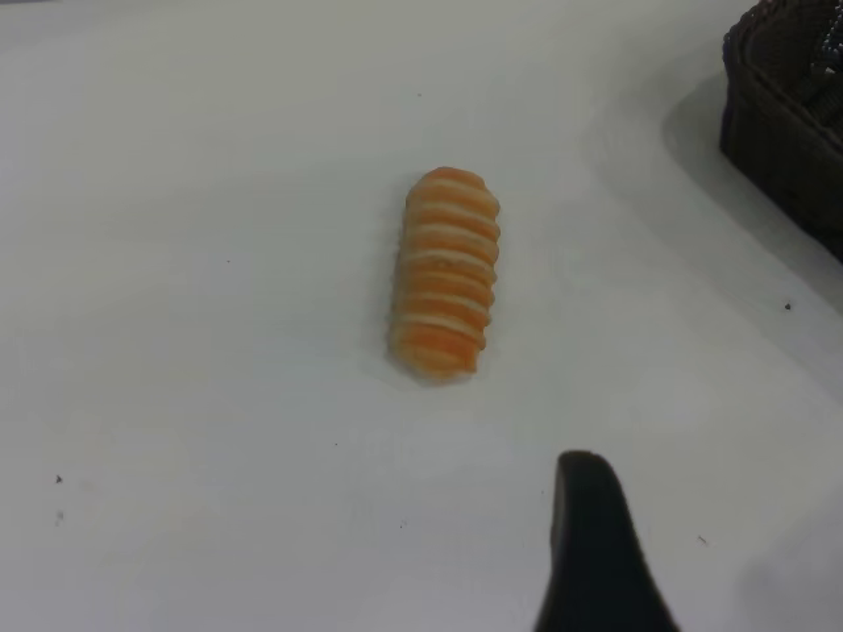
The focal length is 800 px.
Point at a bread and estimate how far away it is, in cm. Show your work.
Location: (445, 277)
Opposite edges: (398, 268), (494, 279)
Size in the image = sqrt((494 - 398)^2 + (279 - 268)^2) = 97 px
Actual size: about 6.1 cm
Distance from the camera = focal length * actual size / size in the image = 800 * 6.1 / 97 = 50.3 cm
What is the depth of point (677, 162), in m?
0.610
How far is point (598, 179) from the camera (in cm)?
59.4
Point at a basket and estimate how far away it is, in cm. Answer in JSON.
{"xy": [783, 117], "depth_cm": 51.4}
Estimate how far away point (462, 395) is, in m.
0.505
